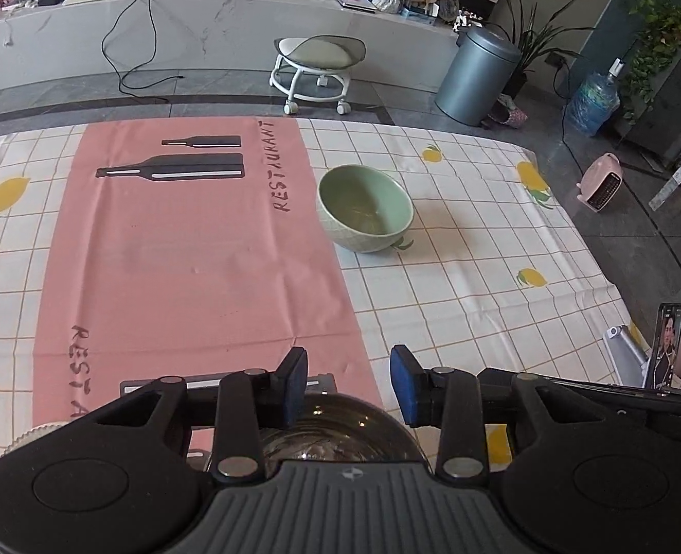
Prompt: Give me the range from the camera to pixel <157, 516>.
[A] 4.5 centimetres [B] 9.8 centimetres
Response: [A]

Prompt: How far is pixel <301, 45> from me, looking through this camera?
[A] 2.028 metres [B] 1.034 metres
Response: [B]

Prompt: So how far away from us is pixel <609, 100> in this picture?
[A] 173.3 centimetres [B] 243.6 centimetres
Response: [A]

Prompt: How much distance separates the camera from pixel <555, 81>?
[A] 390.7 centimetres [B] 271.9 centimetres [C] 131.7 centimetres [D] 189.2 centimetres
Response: [D]

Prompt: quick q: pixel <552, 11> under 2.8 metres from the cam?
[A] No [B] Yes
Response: [B]

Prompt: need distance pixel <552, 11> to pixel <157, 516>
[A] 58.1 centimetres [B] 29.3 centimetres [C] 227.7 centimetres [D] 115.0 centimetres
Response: [C]

